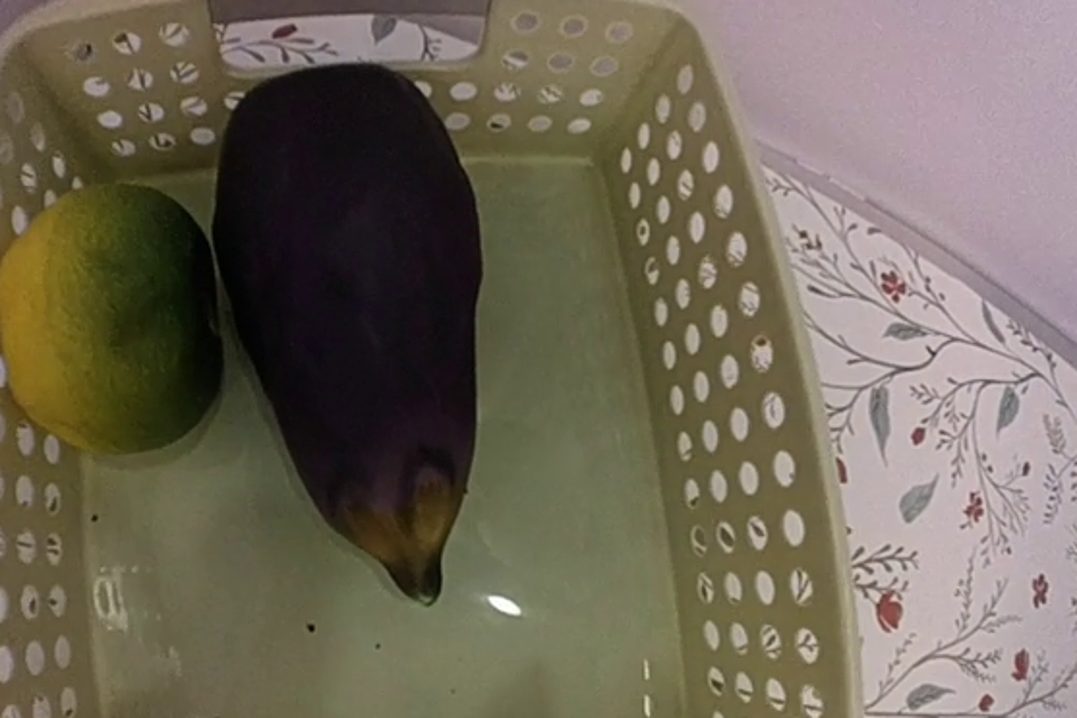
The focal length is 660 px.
the yellow-green round fruit depth value: 13.5 centimetres.
the dark purple eggplant width across: 6.1 centimetres.
the yellow-green round fruit at (107,316) ↔ the dark purple eggplant at (358,289) distance: 6.1 centimetres.
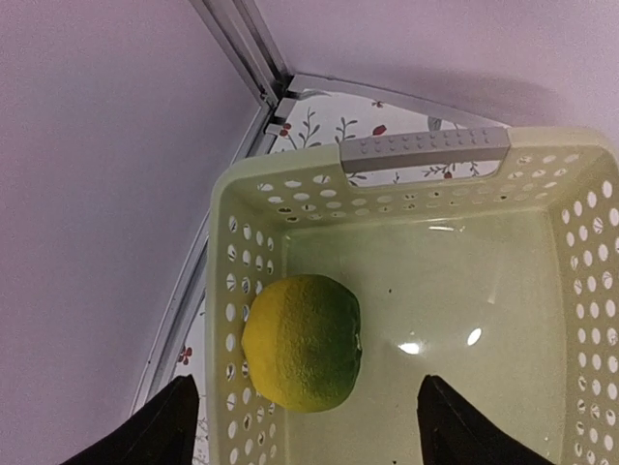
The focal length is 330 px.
the pale green basket depth value: 13.6 centimetres.
the round yellow-green toy fruit width across: 5.7 centimetres.
the pale green basket at (426,149) ↔ the round yellow-green toy fruit at (302,341) distance: 10.1 centimetres.
